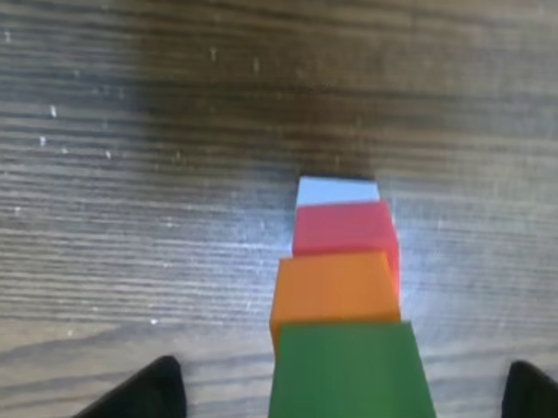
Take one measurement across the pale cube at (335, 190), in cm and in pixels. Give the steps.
True size ≈ 2.6 cm
Edge pixels: (298, 190), (378, 190)
Size in the image = 378 − 298 = 80 px
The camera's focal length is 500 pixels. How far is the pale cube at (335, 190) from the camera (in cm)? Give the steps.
Depth = focal length × true size ÷ size in the image = 500 × 2.6 ÷ 80 = 16.2 cm
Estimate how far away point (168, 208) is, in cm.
16.8
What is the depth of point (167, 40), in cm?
14.7
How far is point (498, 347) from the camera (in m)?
0.196
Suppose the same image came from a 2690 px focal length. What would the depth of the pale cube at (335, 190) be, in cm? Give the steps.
Depth = focal length × true size ÷ size in the image = 2690 × 2.6 ÷ 80 = 87.4 cm
